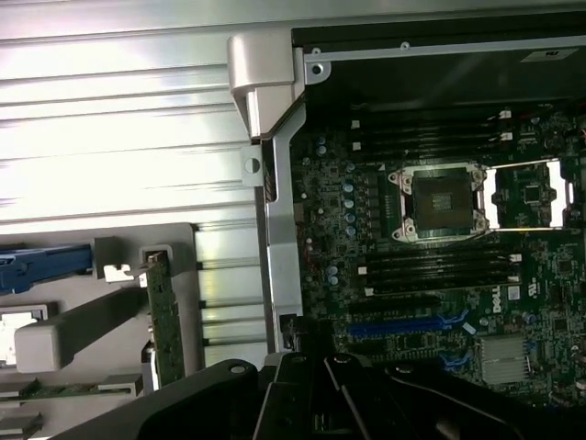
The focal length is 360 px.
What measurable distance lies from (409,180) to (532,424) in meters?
0.291

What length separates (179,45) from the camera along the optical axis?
363mm

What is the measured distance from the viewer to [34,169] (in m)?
0.365

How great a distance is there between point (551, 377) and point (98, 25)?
57.7 centimetres

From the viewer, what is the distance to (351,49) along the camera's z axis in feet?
0.660

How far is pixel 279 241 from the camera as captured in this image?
0.202 meters

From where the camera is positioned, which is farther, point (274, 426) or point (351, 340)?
point (351, 340)

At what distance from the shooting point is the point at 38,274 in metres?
0.252

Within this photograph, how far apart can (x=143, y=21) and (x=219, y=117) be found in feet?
0.403

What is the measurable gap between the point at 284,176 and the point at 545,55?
0.195 metres

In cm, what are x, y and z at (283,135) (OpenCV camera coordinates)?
(-0.6, -5.0, 21.5)

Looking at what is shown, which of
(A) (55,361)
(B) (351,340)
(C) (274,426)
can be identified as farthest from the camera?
(B) (351,340)

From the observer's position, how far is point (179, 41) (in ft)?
1.190

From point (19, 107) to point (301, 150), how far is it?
0.291 metres

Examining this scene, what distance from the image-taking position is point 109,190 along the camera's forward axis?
366 mm

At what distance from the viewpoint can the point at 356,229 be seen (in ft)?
1.148

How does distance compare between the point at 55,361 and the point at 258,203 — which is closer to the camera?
the point at 55,361

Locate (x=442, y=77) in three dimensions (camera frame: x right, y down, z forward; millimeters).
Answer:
(108, -103, 261)

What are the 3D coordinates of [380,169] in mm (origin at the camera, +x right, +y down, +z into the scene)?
(85, -49, 350)

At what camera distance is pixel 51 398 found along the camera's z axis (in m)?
0.336

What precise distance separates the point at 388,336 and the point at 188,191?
0.806 ft

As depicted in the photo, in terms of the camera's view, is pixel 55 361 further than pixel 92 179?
No

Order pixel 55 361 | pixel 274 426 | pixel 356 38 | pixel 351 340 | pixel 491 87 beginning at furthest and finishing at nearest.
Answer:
pixel 351 340, pixel 491 87, pixel 55 361, pixel 356 38, pixel 274 426
